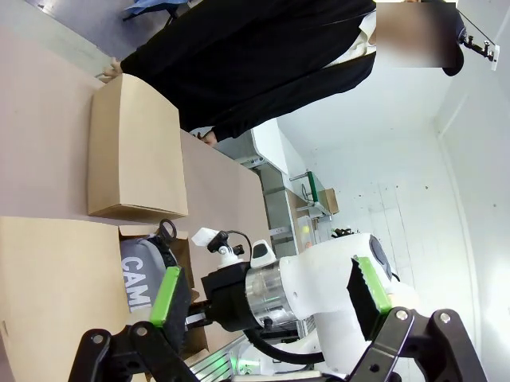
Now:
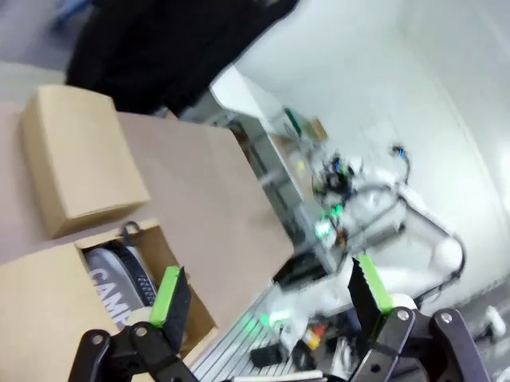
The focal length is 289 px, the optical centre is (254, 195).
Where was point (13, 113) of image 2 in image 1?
[88, 86]
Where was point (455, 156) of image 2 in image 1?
[451, 259]
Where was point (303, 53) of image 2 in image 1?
[339, 124]
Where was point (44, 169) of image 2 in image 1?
[107, 151]
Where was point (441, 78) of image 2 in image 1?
[459, 182]
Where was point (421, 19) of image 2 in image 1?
[457, 122]
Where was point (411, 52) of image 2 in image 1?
[438, 151]
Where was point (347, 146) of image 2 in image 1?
[352, 223]
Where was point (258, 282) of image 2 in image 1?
hidden
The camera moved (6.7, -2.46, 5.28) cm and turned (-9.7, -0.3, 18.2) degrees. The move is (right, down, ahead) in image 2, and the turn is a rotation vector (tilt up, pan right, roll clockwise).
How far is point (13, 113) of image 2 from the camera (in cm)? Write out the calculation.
Match in image 1: (88, 86)
Lens distortion: too large to triangulate
Estimated depth: about 39.1 cm
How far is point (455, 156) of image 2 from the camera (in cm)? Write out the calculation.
Match in image 1: (451, 259)
Lens distortion: too large to triangulate
Estimated depth: about 273.5 cm
